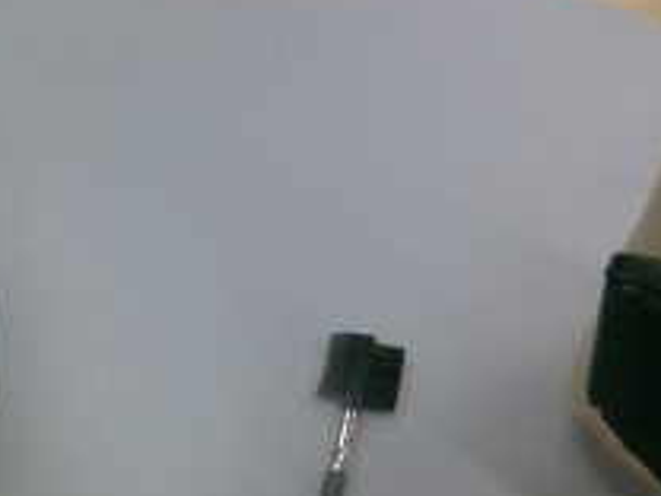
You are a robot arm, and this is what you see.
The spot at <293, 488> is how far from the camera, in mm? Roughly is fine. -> about 207 mm
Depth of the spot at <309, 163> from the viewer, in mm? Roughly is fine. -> about 298 mm
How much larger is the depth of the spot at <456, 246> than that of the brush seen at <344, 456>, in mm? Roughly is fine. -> about 55 mm
